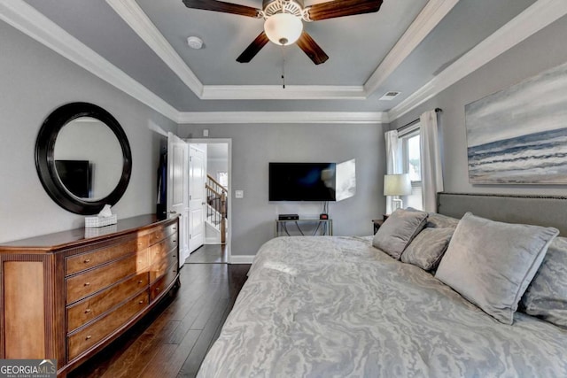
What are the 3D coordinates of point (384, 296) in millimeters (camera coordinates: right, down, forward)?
(531, 566, 1281)

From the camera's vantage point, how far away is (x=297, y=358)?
82 centimetres

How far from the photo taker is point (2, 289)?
1485 mm

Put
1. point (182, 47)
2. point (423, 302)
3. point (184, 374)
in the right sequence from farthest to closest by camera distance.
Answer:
point (182, 47) → point (184, 374) → point (423, 302)

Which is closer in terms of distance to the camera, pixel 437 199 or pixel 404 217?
pixel 404 217

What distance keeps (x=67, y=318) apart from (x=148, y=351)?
0.65m

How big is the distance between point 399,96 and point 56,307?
4.08m

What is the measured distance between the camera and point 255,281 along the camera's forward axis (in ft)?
4.83

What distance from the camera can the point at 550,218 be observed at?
62.6 inches

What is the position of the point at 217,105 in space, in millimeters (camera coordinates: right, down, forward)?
(-1024, -1292, 3766)

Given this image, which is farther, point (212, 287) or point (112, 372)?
point (212, 287)

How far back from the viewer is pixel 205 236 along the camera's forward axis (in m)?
5.68

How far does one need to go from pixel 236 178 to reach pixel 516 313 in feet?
12.0

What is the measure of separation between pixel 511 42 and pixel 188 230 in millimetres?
4762

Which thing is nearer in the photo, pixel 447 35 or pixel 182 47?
pixel 447 35

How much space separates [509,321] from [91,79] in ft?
11.7

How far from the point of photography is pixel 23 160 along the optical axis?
5.87 feet

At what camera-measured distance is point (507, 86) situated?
1960 mm

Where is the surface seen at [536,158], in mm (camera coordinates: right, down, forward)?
(1798, -214, 1726)

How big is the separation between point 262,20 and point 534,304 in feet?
8.70

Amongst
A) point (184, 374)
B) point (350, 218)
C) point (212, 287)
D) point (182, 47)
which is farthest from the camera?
point (350, 218)

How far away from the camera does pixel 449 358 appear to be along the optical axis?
0.83m

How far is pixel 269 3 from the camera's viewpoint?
1724mm
